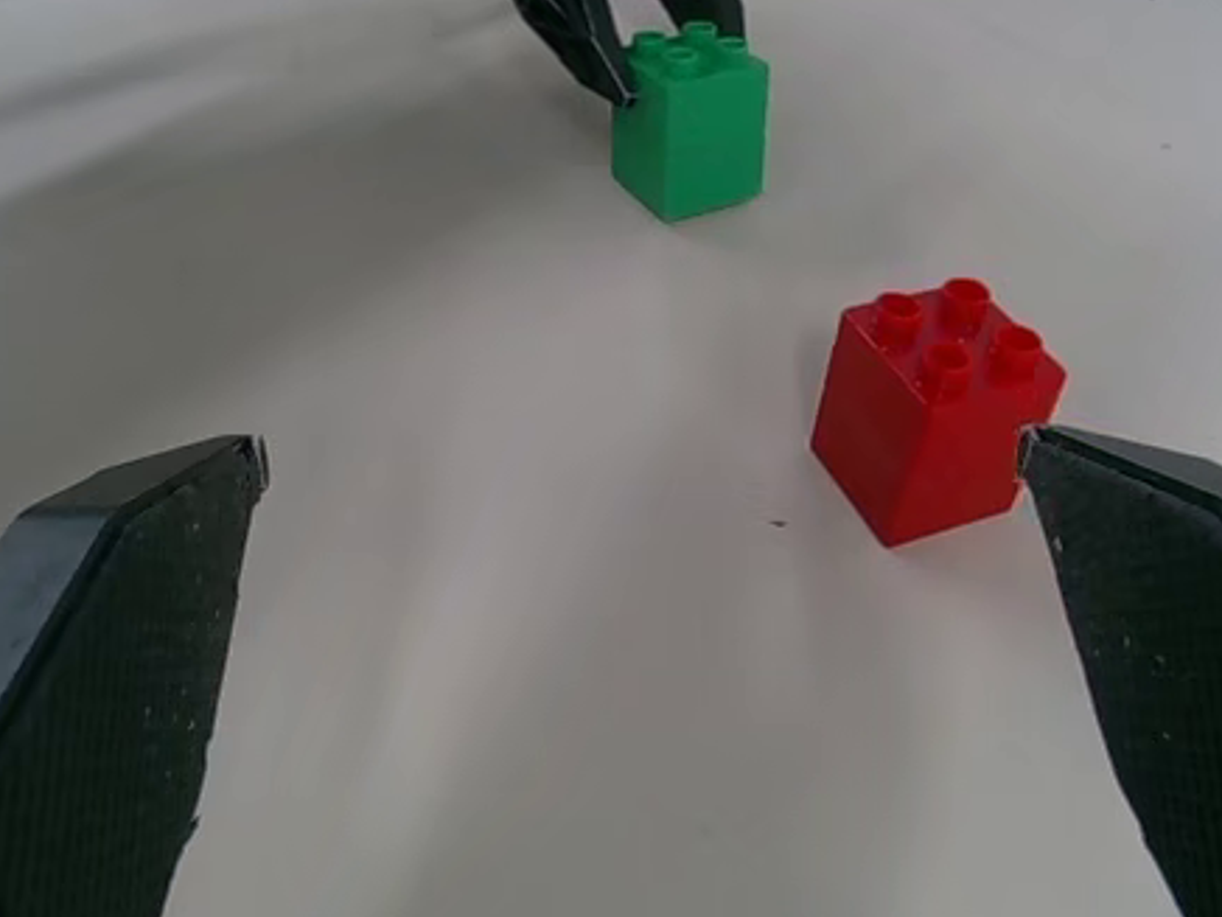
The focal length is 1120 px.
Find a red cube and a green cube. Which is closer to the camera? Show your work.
Red cube: pixel (934, 377), depth ≈ 20.5 cm
Green cube: pixel (690, 136), depth ≈ 29.7 cm
Comparison: 20.5 < 29.7
Closer to the camera: red cube
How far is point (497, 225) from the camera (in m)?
0.307
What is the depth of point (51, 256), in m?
0.293
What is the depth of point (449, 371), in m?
0.260
